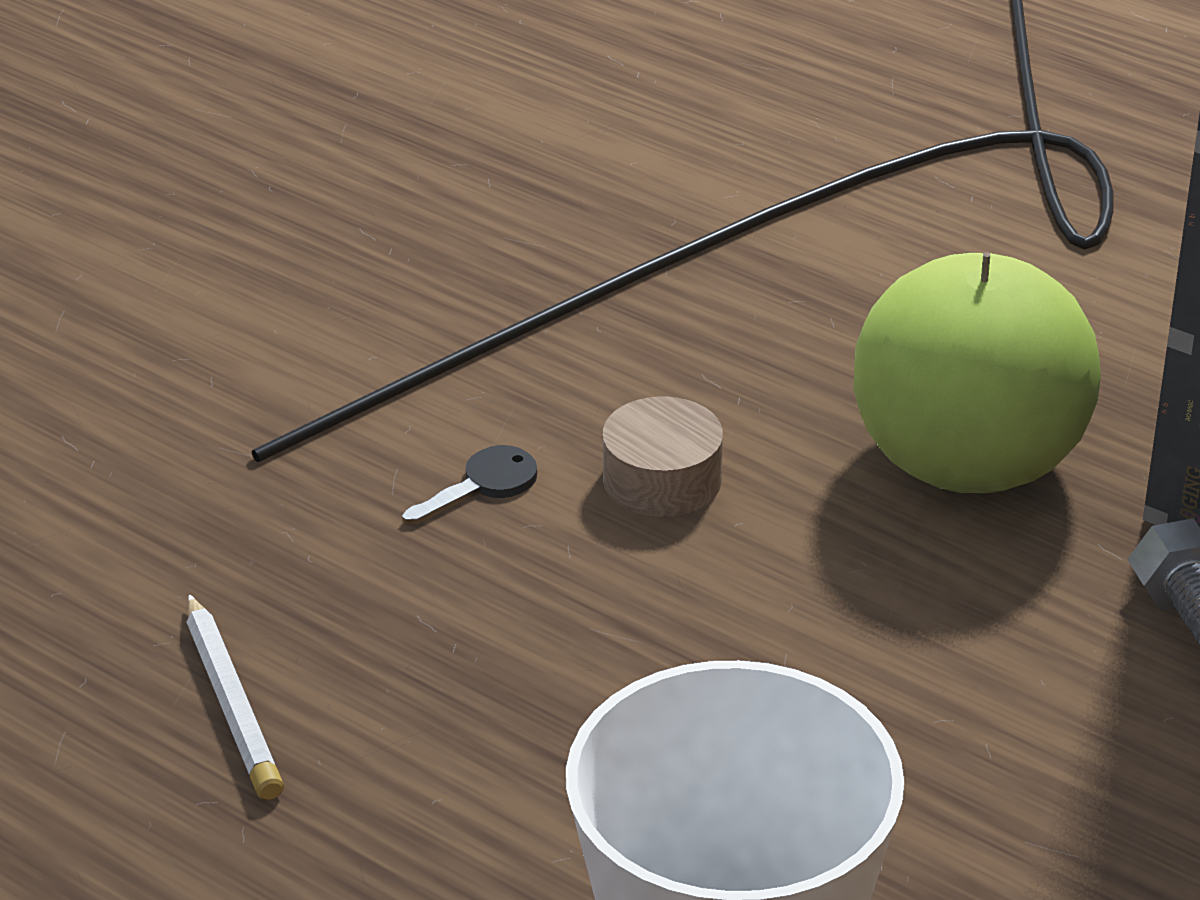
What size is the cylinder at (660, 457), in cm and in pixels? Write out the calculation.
Physical size ~ 4.0 cm
Opposite edges: (603, 457), (721, 457)
Apparent size = 721 - 603 = 118 px
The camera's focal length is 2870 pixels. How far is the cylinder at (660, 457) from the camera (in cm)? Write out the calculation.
Depth = focal length * physical size / apparent size = 2870 * 4.0 / 118 = 97.3 cm
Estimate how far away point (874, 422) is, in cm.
95.3
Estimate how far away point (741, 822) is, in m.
0.81
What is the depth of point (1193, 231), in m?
0.89
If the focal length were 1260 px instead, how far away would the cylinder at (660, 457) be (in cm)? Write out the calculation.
Depth = focal length * physical size / apparent size = 1260 * 4.0 / 118 = 42.7 cm
